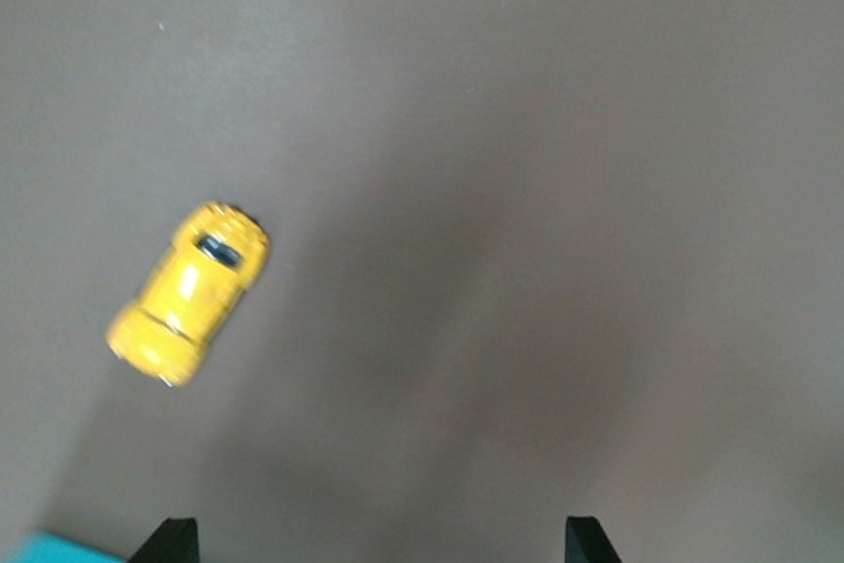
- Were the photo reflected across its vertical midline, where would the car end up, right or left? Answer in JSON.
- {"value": "right"}
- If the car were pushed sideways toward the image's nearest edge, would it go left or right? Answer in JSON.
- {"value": "left"}
